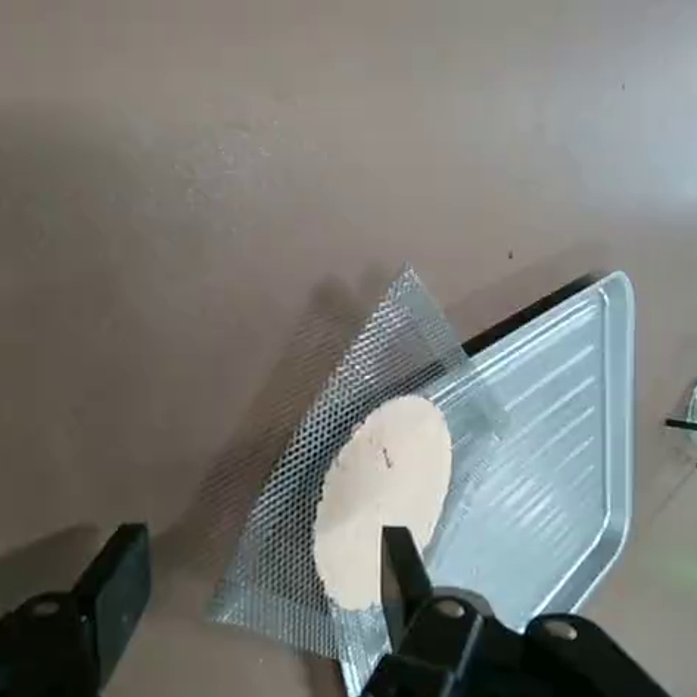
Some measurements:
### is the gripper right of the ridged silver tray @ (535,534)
no

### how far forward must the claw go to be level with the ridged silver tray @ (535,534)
16.3 centimeters

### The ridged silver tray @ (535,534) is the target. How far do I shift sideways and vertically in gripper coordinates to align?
right 14.1 centimeters, then down 6.8 centimeters

